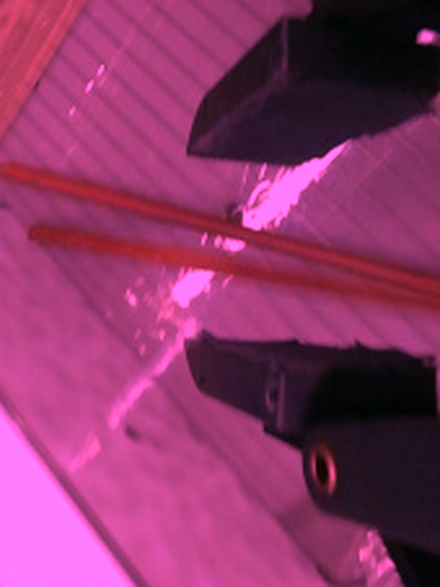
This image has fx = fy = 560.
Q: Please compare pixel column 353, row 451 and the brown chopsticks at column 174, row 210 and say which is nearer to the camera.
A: pixel column 353, row 451
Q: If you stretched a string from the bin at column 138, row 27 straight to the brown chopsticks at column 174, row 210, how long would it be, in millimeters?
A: 74
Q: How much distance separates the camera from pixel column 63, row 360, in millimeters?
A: 204
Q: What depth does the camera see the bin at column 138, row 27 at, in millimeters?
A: 222
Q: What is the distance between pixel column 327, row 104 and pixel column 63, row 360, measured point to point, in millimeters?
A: 154
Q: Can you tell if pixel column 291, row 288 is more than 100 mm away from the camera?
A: yes
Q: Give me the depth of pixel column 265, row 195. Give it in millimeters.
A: 206
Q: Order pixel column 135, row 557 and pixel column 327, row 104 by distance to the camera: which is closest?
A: pixel column 327, row 104
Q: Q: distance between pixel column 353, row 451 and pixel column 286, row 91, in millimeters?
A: 45
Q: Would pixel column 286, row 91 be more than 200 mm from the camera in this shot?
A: no
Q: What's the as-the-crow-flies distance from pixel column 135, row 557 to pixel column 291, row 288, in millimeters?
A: 103
